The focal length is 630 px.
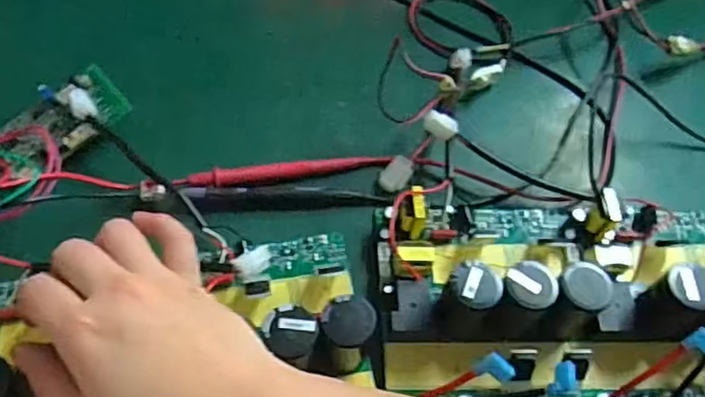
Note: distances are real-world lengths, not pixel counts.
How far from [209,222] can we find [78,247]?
10.8 centimetres

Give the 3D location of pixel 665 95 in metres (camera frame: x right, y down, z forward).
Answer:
(0.245, -0.080, 0.512)

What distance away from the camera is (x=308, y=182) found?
0.429 meters

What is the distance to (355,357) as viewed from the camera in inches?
14.41

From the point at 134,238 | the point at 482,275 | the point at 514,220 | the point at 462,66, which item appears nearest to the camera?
the point at 134,238

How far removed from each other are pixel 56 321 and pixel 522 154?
0.325 m

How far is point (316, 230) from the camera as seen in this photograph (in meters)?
0.416

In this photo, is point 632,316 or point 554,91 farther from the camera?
point 554,91

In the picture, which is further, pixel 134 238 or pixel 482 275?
pixel 482 275

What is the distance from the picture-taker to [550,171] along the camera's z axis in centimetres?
45.2

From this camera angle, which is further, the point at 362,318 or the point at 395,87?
the point at 395,87

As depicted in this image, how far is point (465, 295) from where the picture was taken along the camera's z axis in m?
0.343

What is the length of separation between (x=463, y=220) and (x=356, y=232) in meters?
0.070

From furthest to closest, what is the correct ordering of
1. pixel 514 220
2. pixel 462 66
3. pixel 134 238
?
pixel 462 66 → pixel 514 220 → pixel 134 238

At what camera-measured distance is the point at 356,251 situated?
41.0cm

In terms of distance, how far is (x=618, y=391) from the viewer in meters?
0.370

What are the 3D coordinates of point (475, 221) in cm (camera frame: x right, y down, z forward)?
(8.1, 1.6, 42.3)

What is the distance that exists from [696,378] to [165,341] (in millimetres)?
306

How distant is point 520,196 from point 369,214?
10.7 centimetres

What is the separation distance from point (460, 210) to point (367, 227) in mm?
62

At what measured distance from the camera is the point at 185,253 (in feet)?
1.061

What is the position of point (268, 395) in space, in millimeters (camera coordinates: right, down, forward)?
(-36, 84, 264)

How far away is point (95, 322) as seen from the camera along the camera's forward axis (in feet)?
0.879
